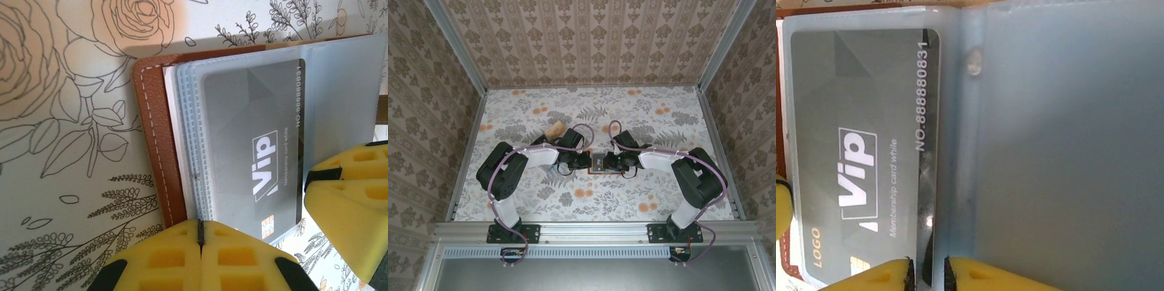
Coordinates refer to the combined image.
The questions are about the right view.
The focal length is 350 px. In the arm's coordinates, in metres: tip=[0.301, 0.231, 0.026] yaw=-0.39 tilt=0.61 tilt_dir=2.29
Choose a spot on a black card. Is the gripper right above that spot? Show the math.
Black card: at (861, 106)
Going straight down, the gripper lands at: (933, 271)
Gap right in the picture ~ -0.024 m
Gap up in the picture ~ 0.044 m
Picture right, in the arm's axes = (cos(yaw), sin(yaw)) = (cos(-0.39), sin(-0.39)) = (0.925, -0.380)
Picture up, in the arm's axes = (-sin(yaw), cos(yaw)) = (0.380, 0.925)
Move = gap right * picture right + gap up * picture up = -0.024 * (0.925, -0.380) + 0.044 * (0.380, 0.925) = (-0.005, 0.050) m
Target = tip + move = (0.301, 0.231) + (-0.005, 0.050) = (0.296, 0.281) m
Distance to move = sqrt((-0.005)**2 + 0.050**2) = 0.050 m
Lined up (within 0.02 m)? 0.050 >= 0.02, so no
